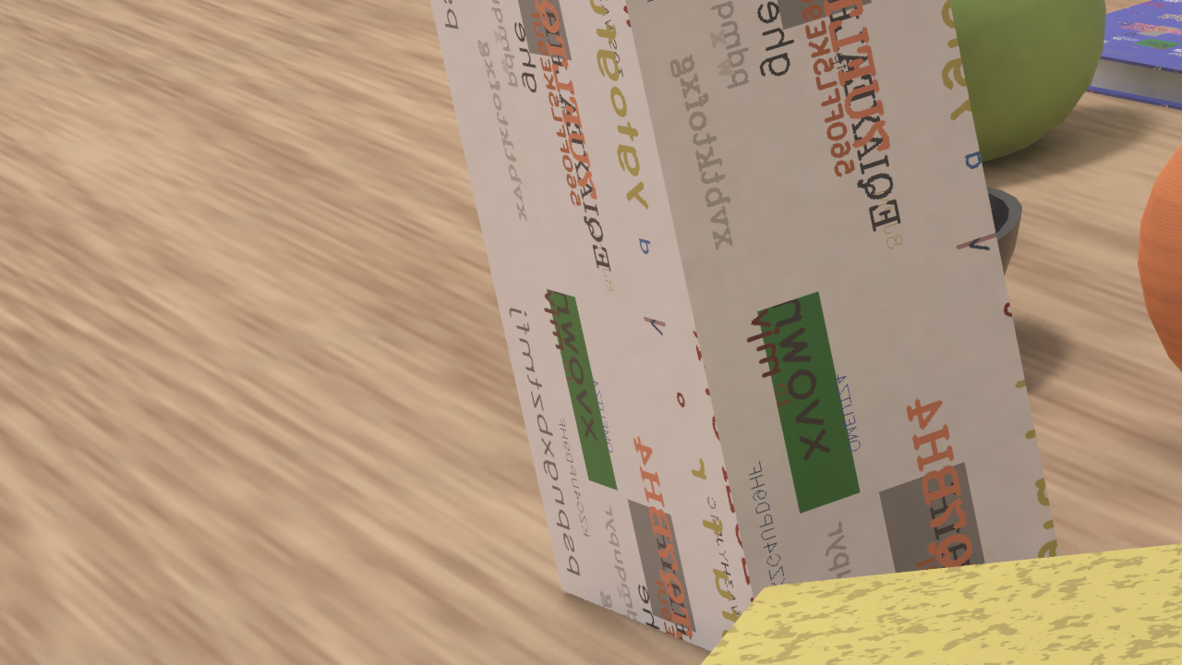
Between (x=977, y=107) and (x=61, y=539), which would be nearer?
(x=61, y=539)

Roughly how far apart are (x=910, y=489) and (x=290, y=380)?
1.085ft

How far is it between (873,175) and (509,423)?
24.3 cm

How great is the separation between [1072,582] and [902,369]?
0.309 feet

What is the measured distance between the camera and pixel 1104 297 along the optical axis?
114.1 centimetres

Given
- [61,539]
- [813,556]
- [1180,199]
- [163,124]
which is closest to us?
[813,556]

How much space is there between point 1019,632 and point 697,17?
0.141 meters

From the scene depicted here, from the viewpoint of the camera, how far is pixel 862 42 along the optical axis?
91.5 cm

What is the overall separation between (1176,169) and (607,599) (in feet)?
0.470

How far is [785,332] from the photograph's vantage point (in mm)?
915

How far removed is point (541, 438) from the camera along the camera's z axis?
3.251ft

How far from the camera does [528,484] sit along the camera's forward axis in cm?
109.1

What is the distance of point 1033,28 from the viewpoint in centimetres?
126.5

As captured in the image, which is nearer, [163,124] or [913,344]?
[913,344]

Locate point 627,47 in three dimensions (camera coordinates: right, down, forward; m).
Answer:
(0.007, -0.052, 0.898)

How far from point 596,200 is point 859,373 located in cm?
5.9

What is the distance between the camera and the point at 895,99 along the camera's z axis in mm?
919

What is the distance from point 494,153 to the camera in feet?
3.180

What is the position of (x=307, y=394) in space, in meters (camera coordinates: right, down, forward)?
(-0.070, 0.015, 1.214)

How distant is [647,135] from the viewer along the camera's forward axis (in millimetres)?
901

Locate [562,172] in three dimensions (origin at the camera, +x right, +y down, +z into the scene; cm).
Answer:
(-0.5, -3.1, 94.1)

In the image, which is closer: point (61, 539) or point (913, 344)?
point (913, 344)

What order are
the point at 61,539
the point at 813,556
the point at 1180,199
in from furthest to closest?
the point at 61,539
the point at 1180,199
the point at 813,556
